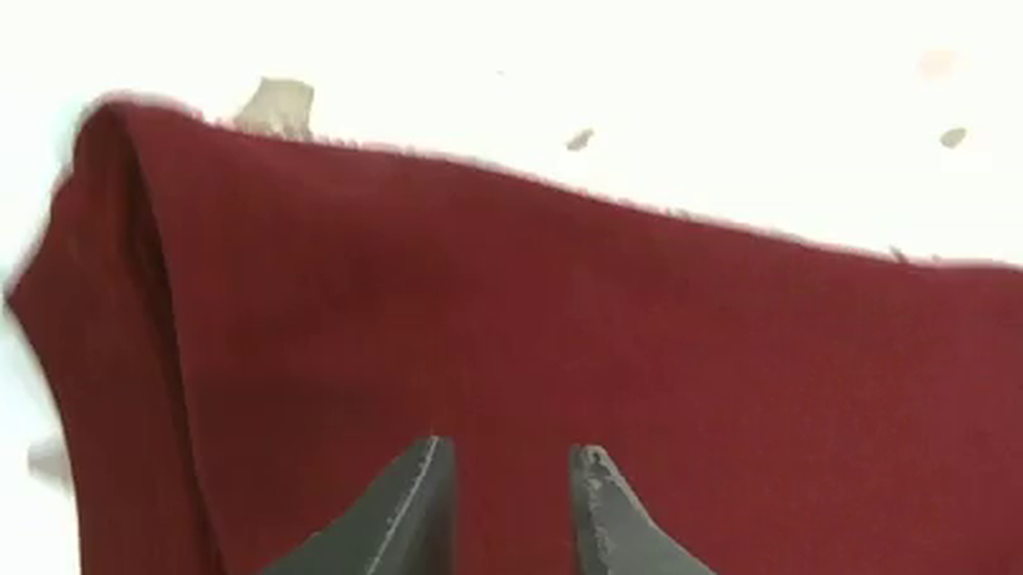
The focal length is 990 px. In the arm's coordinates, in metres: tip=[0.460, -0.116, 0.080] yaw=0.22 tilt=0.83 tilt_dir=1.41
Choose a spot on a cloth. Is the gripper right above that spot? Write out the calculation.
Cloth: pixel (933, 459)
Going straight down, the gripper lands at: (406, 393)
Error right in the image: about 0.147 m
Error up in the image: about -0.029 m
Image right, in the arm's axes = (cos(yaw), sin(yaw)) = (cos(0.22), sin(0.22)) = (0.976, 0.218)
Image up, in the arm's axes = (-sin(yaw), cos(yaw)) = (-0.218, 0.976)
Move = error right * image right + error up * image up = 0.147 * (0.976, 0.218) + (-0.029) * (-0.218, 0.976) = (0.150, 0.004) m
New position = tip + move = (0.460, -0.116) + (0.150, 0.004) = (0.610, -0.112) m
Distance to move = sqrt(0.150^2 + 0.004^2) = 0.150 m
Lined up (within 0.02 m)? 0.150 >= 0.02, so no
